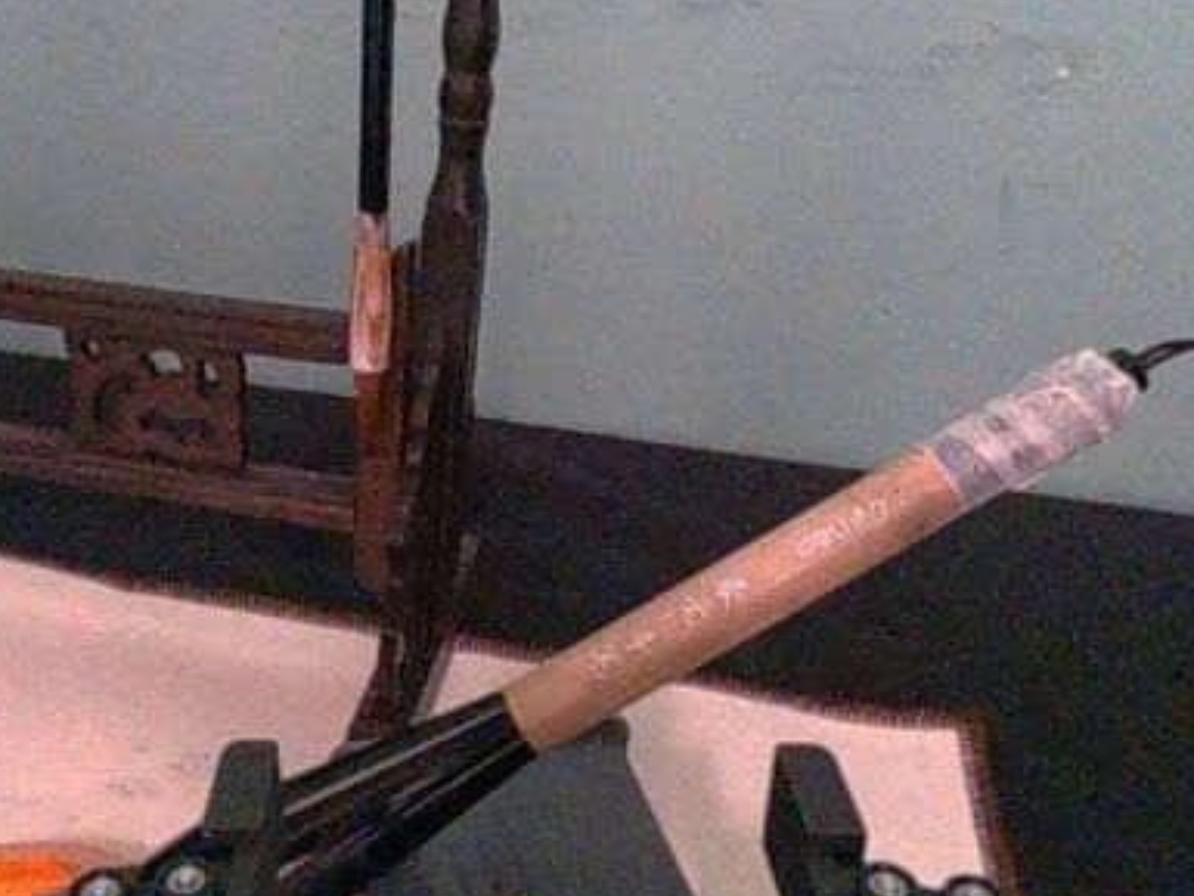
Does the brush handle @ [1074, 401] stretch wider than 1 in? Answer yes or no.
no
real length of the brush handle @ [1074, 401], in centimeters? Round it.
approximately 11 cm
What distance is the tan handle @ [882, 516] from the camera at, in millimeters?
approximately 198 mm
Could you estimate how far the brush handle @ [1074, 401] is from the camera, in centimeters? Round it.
approximately 19 cm
